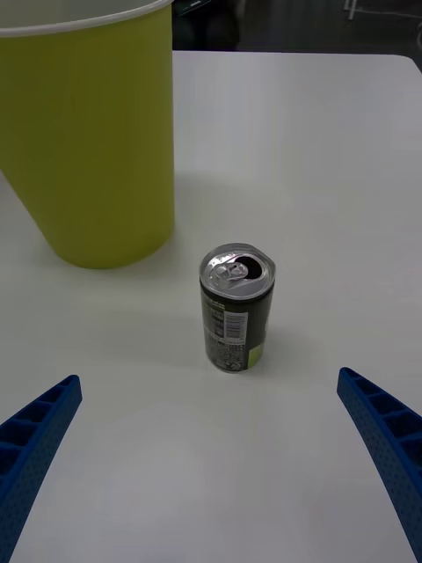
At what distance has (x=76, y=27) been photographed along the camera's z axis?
20.7 cm

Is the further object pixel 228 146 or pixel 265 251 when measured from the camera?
pixel 228 146

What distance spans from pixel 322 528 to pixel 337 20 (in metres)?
4.89

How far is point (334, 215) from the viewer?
430mm

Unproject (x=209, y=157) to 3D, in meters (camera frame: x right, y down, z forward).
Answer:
(0.004, -0.196, 0.532)

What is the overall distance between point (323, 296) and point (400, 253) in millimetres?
114

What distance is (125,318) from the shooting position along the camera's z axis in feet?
1.10

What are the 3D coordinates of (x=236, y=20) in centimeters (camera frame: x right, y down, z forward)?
(16.6, -152.6, 197.6)

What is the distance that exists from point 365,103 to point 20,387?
0.72 metres

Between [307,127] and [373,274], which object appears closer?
[373,274]

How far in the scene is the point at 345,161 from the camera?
1.680 ft

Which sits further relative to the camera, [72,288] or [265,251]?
[265,251]

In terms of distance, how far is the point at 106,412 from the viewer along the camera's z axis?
10.62 inches

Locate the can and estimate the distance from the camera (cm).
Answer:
[236, 310], 22.8 cm

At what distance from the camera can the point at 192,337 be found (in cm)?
31.8

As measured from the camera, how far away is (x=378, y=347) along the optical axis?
304mm

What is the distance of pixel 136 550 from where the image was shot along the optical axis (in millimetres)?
206

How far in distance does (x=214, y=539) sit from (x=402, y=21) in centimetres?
492.3
